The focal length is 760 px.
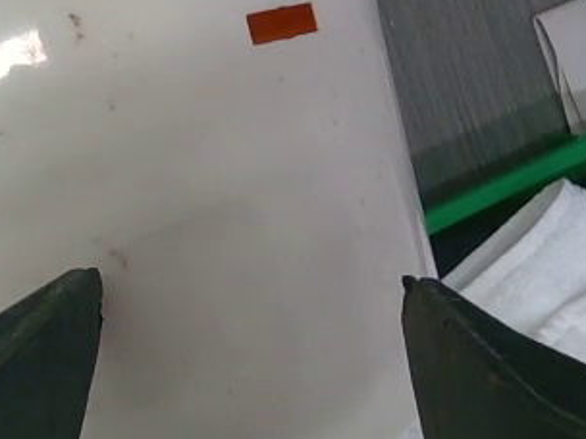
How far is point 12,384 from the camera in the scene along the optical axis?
0.10m

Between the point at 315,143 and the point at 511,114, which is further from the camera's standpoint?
the point at 511,114

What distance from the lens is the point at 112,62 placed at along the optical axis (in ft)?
0.51

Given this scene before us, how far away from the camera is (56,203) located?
0.16m

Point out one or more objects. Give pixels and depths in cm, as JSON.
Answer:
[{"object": "green tray", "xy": [544, 178], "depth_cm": 37.4}]

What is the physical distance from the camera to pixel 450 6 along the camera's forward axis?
0.41 metres

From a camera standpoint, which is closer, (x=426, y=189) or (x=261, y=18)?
(x=261, y=18)

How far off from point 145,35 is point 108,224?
4.1 cm

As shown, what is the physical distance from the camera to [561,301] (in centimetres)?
34.4

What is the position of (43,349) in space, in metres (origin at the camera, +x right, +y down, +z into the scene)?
(-0.037, 0.019, 0.112)

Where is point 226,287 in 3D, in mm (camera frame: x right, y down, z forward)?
(-15, 15, 172)

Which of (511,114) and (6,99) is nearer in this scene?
(6,99)

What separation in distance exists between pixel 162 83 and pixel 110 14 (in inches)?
0.72

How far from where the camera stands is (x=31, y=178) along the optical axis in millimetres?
155

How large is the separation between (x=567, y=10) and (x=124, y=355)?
0.35m

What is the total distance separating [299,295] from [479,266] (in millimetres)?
188

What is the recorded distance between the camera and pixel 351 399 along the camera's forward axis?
19.3 centimetres

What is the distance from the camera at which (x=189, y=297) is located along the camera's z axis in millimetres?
169
